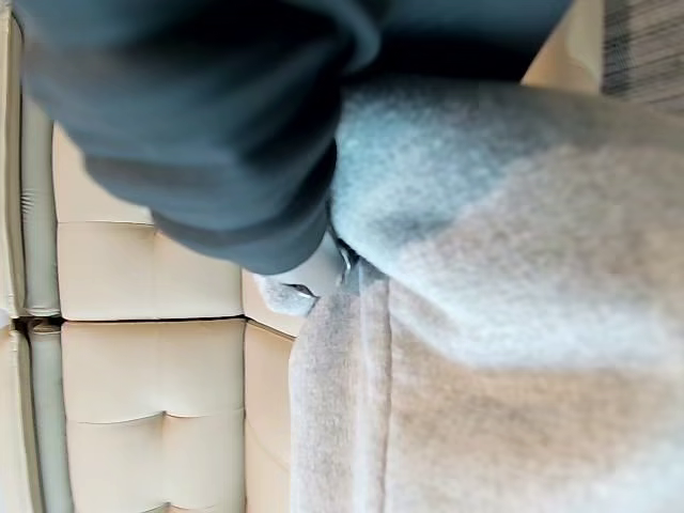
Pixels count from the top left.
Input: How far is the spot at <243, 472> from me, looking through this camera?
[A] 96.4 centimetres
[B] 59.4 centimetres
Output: A
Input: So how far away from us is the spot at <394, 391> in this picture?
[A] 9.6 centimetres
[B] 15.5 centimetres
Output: A
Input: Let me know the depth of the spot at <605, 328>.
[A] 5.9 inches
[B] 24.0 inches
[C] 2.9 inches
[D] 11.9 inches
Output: C
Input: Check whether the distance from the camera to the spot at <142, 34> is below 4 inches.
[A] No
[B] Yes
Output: B
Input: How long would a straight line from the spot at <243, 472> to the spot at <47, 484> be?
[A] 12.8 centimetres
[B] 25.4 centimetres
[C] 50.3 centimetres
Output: C
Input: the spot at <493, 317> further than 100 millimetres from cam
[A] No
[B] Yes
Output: A
